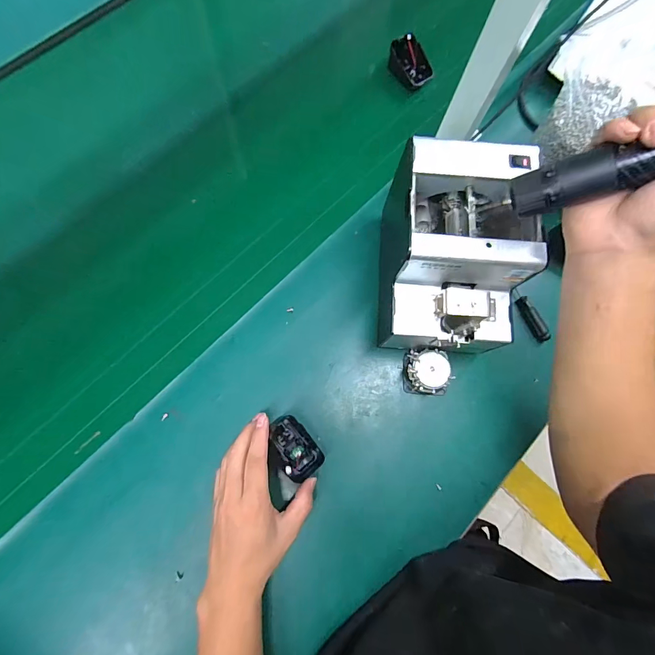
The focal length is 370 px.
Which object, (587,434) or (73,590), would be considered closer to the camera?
(587,434)

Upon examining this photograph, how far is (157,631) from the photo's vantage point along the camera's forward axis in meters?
0.367

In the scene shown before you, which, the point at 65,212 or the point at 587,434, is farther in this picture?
the point at 65,212

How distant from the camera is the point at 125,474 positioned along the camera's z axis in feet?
1.304

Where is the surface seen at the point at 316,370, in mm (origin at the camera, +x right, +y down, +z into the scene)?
(-13, 51, 437)

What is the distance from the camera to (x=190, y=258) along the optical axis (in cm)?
49.0

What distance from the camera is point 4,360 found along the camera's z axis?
46.2cm

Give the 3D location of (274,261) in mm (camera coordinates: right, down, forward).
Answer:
(-70, -88, 484)

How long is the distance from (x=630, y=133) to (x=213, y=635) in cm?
49.5

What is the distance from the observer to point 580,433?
0.314 m

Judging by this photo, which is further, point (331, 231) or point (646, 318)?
point (331, 231)

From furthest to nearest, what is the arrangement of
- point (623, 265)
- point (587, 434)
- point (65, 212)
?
point (65, 212) > point (587, 434) > point (623, 265)

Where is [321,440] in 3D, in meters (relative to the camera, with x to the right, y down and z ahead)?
(-0.007, 0.127, 0.414)

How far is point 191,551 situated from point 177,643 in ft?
0.264

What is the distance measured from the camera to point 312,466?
0.396 m

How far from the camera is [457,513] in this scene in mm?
401

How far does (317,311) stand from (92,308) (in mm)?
305

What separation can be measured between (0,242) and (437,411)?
1.960ft

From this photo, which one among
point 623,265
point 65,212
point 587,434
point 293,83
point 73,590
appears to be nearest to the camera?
point 623,265

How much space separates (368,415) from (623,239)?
0.928ft

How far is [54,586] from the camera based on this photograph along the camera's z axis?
37.2cm

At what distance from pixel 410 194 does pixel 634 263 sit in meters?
0.177

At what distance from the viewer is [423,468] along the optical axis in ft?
1.349
